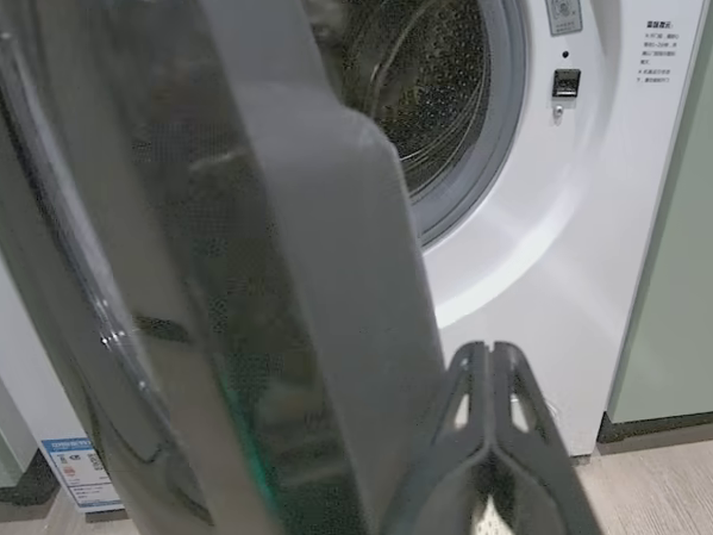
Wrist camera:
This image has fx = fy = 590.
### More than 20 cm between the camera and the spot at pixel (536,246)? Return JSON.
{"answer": true}

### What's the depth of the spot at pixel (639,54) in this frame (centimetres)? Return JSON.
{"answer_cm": 40.1}

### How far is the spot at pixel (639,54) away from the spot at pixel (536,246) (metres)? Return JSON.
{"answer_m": 0.183}

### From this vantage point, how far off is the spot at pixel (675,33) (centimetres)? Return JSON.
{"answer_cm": 39.2}

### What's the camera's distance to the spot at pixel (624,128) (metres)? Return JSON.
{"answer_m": 0.435}

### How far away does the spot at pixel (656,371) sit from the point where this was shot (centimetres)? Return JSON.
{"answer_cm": 59.3}

